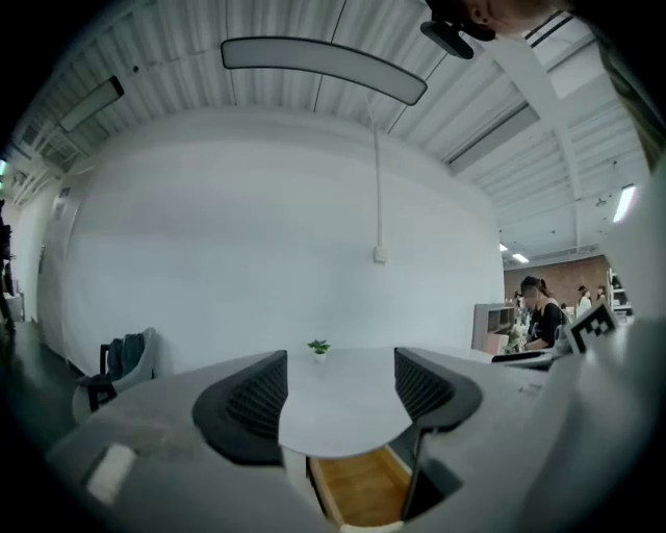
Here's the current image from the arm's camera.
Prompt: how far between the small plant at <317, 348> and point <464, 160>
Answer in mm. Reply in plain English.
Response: Going straight from the small plant at <317, 348> to point <464, 160> covers 2041 millimetres.

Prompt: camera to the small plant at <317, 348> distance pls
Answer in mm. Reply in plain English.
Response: The z-distance from the camera to the small plant at <317, 348> is 659 millimetres.

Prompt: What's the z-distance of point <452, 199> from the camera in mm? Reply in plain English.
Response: Point <452, 199> sits 1266 millimetres from the camera.

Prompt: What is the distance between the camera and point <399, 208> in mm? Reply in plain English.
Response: Point <399, 208> is at a depth of 1041 millimetres.

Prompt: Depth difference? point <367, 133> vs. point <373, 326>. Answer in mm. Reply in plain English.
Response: The range offset of point <367, 133> beyond point <373, 326> is 187 millimetres.

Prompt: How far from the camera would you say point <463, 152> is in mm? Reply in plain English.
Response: The z-distance from the camera to point <463, 152> is 1103 millimetres.

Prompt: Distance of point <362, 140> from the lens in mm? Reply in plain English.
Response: The distance between the lens and point <362, 140> is 1044 millimetres.

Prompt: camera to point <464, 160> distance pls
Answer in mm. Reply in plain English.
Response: Point <464, 160> lies at roughly 1112 millimetres from the camera.

